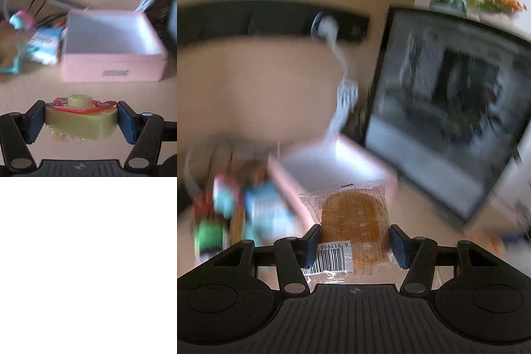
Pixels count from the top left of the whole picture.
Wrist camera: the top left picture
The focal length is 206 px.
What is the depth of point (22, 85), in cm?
41.1
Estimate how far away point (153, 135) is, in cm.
7.6
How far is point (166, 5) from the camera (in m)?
0.56
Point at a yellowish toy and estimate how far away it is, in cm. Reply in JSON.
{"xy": [81, 119], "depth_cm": 11.7}
